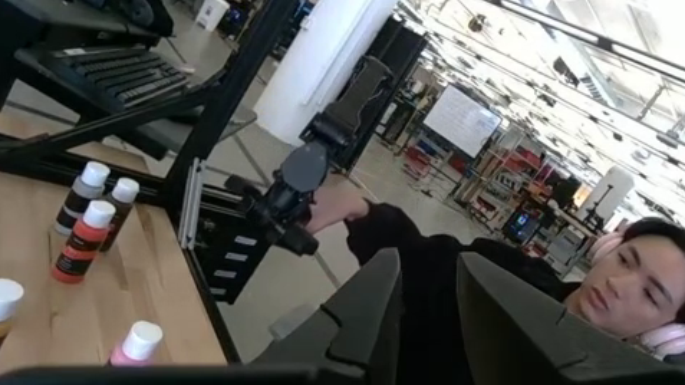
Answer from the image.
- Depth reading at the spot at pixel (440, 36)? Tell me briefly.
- 170 inches from the camera.
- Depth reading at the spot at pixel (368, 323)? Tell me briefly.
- 3 inches from the camera.
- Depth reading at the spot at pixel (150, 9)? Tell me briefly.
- 49 inches from the camera.
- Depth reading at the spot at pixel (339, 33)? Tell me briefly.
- 128 inches from the camera.
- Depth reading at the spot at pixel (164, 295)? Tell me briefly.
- 21 inches from the camera.
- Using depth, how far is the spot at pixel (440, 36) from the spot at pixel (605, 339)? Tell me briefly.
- It comes to 181 inches.
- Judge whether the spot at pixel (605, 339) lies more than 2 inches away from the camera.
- yep
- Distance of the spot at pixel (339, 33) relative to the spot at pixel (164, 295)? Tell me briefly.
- 117 inches or so.
